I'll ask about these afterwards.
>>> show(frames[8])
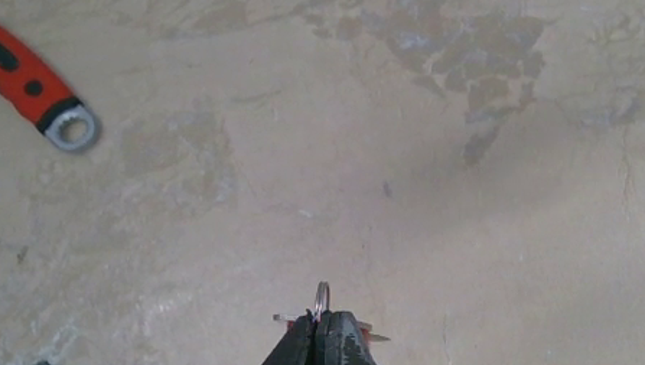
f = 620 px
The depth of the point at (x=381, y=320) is 36.3 cm.
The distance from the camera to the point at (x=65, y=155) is 43.3 cm.
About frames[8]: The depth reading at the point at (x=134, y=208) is 41.1 cm.
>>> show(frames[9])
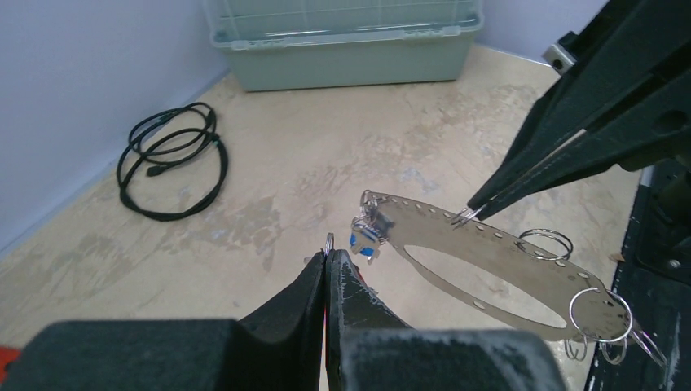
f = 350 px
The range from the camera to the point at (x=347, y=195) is 50.6 cm.
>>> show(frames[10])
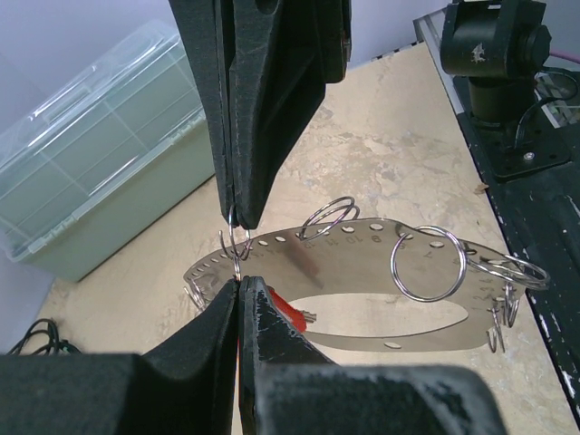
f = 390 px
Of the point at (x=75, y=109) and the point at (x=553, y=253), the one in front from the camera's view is the point at (x=553, y=253).
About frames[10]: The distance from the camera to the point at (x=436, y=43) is 63.1 cm.
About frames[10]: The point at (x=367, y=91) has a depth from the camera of 63.2 cm.
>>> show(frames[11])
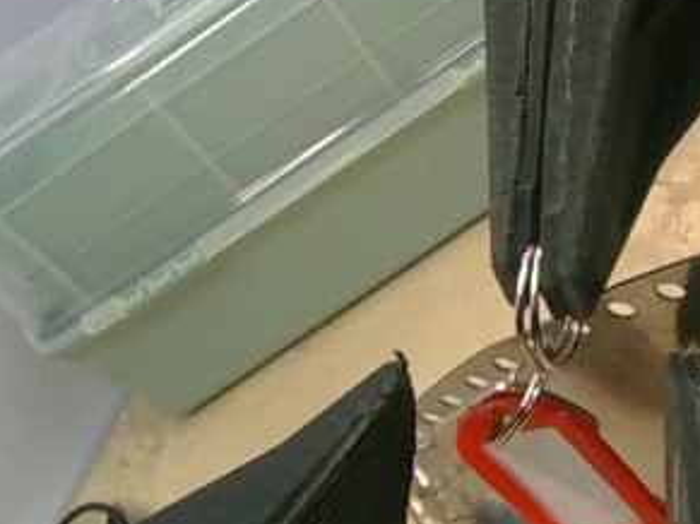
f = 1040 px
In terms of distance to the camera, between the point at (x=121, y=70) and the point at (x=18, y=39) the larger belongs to the point at (x=18, y=39).
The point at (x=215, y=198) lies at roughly 64.1 cm from the camera.
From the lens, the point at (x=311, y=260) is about 67.3 cm away.
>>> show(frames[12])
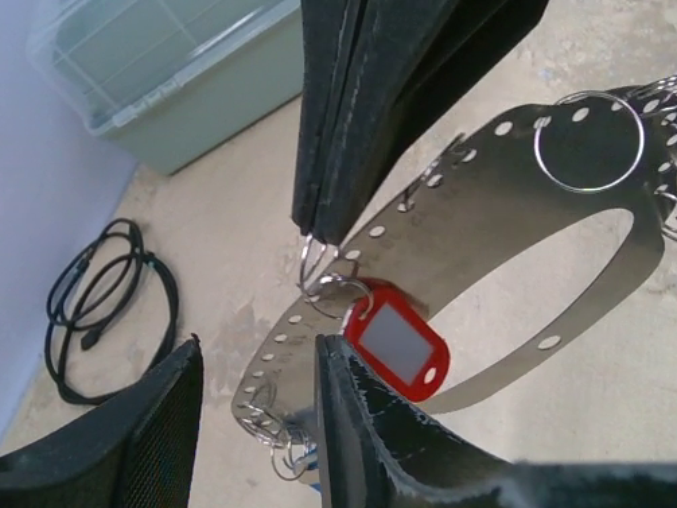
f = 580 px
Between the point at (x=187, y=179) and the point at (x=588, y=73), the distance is 43.2 cm.
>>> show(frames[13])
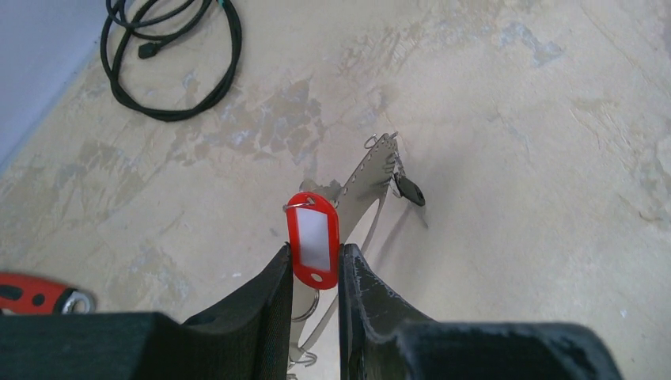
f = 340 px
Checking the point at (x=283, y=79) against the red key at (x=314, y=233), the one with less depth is the red key at (x=314, y=233).
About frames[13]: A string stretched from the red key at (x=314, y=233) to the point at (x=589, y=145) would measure 27.7 cm.
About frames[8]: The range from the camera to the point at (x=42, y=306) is 39.6 cm.
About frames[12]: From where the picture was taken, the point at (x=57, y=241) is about 68.4 cm away.
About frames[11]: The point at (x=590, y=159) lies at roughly 12.7 cm from the camera.
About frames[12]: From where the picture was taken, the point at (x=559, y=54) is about 51.3 cm away.
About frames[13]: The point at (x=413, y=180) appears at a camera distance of 30.9 cm.
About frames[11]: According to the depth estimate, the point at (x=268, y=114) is 61.8 cm from the camera.
